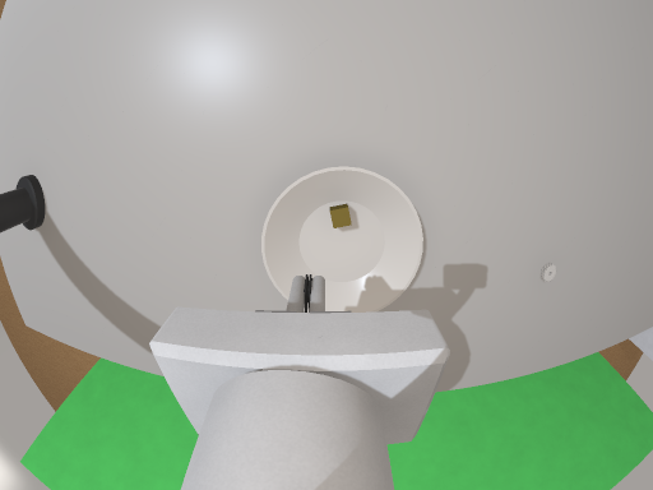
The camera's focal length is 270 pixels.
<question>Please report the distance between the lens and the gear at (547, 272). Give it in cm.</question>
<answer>27.3cm.</answer>
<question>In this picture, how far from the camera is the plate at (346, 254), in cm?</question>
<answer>27.2cm.</answer>
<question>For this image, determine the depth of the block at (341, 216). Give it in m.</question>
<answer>0.241m.</answer>
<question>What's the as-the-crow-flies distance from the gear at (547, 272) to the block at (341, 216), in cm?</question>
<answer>28.6cm.</answer>
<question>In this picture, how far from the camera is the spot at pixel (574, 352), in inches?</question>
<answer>13.4in.</answer>
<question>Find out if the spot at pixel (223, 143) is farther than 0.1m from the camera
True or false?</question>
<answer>True.</answer>
